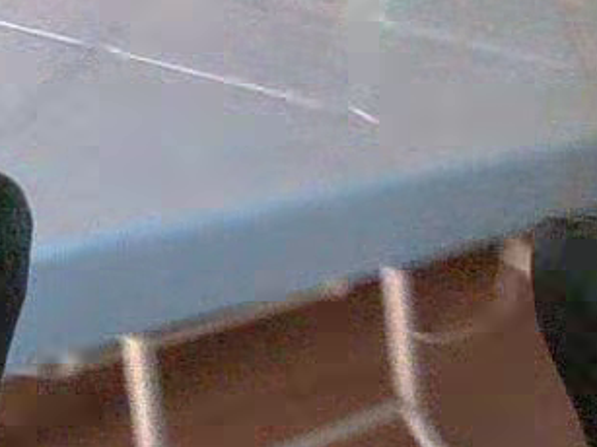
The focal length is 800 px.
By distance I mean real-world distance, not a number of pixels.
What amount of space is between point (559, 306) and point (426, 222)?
0.188 m

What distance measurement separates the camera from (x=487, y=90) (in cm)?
35.1

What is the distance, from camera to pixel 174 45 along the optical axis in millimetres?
352

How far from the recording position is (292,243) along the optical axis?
257 mm

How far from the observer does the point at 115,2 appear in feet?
1.281

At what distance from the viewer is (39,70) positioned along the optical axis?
314 millimetres

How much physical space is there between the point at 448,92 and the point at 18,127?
18.0 cm

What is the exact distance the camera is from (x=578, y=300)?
96 millimetres

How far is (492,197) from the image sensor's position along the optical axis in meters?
0.302

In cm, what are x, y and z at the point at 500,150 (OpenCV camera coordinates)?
(7.6, -2.8, 30.6)

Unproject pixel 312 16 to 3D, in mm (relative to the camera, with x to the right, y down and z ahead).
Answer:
(7, -107, 404)

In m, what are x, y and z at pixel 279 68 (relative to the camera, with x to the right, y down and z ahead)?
(-0.009, -0.068, 0.343)

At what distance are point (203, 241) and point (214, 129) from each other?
66mm

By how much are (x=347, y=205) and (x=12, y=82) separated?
0.473 feet

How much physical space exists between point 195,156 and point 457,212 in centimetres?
9.8

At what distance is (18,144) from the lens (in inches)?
10.41

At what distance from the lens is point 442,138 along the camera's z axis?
1.009 feet

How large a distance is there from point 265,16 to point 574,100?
0.153 meters
